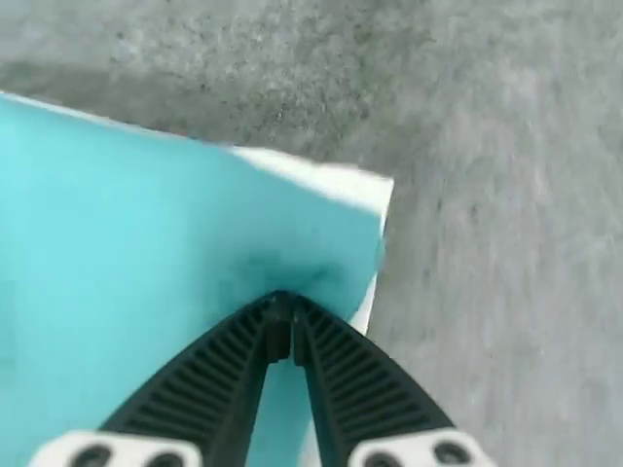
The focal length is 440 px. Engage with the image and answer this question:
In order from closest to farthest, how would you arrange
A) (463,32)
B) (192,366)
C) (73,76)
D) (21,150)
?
(192,366) → (21,150) → (73,76) → (463,32)

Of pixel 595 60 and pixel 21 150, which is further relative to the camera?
pixel 595 60

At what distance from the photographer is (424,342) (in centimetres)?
18.2

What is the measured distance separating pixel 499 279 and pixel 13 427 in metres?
0.185

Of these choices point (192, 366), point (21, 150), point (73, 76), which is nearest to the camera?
point (192, 366)

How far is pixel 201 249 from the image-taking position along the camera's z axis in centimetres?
13.1

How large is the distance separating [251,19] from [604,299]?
7.54 inches

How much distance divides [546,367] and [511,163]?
0.089 m

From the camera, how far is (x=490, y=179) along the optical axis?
188mm

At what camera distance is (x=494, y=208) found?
188mm

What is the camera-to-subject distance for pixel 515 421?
0.615 feet

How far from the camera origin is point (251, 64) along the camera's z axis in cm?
17.3

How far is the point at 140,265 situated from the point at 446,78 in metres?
0.141

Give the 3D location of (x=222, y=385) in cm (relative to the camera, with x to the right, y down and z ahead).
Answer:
(-2.1, 3.2, 9.4)

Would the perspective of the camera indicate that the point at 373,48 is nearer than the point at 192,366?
No

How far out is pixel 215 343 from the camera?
0.350 ft

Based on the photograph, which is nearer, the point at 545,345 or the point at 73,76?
the point at 73,76

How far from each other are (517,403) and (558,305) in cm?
4.5

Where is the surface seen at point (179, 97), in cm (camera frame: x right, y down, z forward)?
(-5.4, -5.2, 16.8)

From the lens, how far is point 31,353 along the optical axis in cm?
13.4

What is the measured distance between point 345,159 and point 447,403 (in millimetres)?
110

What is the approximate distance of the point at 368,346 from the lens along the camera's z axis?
10.8 centimetres

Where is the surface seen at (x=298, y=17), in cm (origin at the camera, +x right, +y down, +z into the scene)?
(-0.9, -8.6, 17.6)
